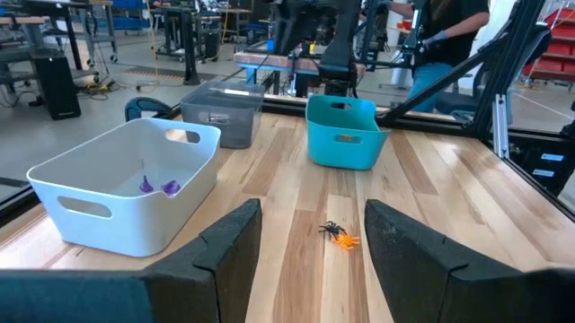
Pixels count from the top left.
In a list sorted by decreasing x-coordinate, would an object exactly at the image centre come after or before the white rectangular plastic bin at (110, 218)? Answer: Before
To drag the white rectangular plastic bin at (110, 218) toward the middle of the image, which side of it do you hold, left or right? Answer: Right
